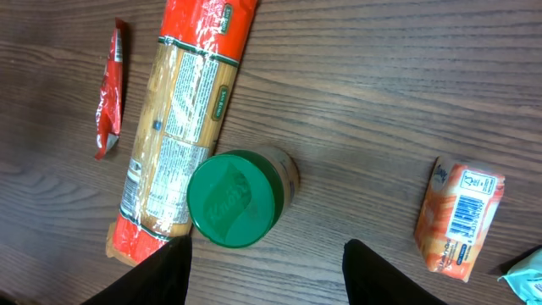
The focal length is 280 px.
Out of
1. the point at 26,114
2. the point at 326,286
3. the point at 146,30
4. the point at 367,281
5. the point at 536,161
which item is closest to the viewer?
the point at 367,281

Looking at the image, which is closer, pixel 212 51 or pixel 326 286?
pixel 212 51

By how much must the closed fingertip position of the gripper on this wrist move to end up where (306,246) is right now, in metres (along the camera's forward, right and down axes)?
(0.164, 0.036, 0.055)

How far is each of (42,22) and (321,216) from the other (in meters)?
0.398

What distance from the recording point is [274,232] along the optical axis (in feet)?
0.874

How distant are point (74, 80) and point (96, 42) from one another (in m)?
0.054

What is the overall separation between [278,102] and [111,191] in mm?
226

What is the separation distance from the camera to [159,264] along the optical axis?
0.235ft

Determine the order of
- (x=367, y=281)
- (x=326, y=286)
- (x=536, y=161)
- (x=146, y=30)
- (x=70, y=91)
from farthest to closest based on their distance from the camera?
(x=70, y=91)
(x=146, y=30)
(x=326, y=286)
(x=536, y=161)
(x=367, y=281)

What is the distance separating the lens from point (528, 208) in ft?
0.670

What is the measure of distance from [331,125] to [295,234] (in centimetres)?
10.7

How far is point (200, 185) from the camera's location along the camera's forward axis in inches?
7.47

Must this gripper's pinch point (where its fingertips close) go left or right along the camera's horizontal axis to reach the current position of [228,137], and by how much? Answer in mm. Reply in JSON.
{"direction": "left", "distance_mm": 40}

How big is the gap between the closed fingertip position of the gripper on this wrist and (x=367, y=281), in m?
0.035

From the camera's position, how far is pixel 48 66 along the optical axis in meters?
0.336

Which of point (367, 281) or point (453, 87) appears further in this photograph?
point (453, 87)

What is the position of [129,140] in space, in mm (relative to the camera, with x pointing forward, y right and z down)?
(308, -156, -13)

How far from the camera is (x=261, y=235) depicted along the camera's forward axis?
180mm

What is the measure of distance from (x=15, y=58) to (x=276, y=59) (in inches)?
13.79

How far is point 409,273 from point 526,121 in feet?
0.484

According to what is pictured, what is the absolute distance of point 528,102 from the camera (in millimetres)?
198

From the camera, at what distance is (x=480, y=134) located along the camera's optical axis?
0.209m

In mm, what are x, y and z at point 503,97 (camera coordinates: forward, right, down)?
(203, 175, -40)

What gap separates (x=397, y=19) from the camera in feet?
0.717

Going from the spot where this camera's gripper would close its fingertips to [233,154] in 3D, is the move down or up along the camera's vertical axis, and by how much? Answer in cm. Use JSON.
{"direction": "up", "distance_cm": 3.3}

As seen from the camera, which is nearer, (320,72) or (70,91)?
(320,72)

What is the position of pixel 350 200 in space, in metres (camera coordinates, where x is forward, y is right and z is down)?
(0.242, 0.072, 0.043)
